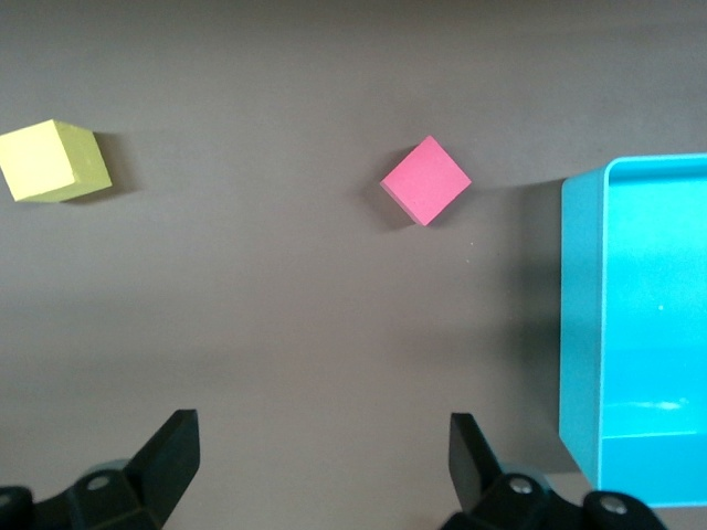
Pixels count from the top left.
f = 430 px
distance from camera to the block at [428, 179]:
40.5 centimetres
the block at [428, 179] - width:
6.4 centimetres
